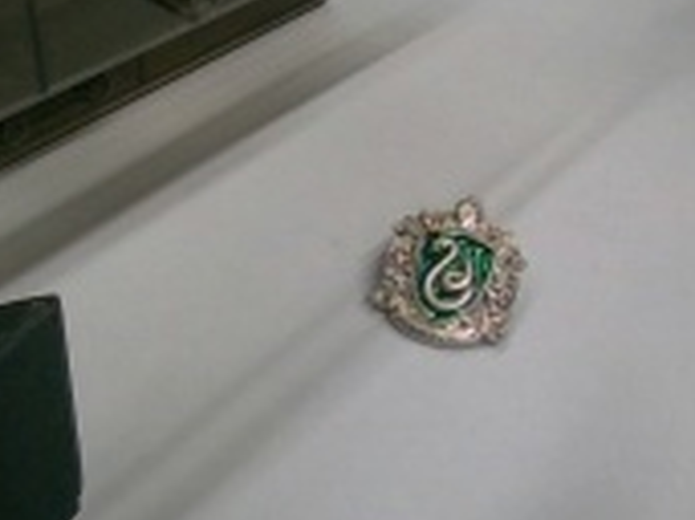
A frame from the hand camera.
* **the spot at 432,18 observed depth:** 12.3 inches
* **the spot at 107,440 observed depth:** 7.3 inches
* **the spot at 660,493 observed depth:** 7.5 inches
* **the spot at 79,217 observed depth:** 9.0 inches
